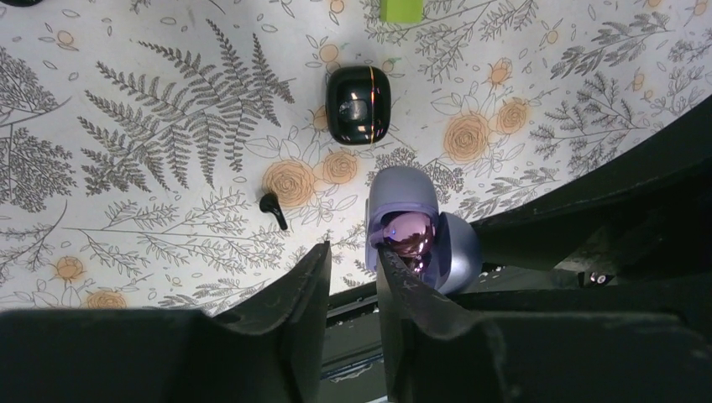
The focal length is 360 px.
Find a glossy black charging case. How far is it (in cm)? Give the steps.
Location: (357, 86)
Edge pixels: (358, 66), (358, 143)
Size in the image = 143 - 66 = 77 px
True size: about 5.1 cm
Depth = focal length * true size / size in the image = 360 * 5.1 / 77 = 23.8 cm
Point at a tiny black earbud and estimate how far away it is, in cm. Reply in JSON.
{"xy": [268, 201], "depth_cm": 26.5}
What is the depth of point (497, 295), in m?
0.127
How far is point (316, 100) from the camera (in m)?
0.255
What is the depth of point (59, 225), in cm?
25.1
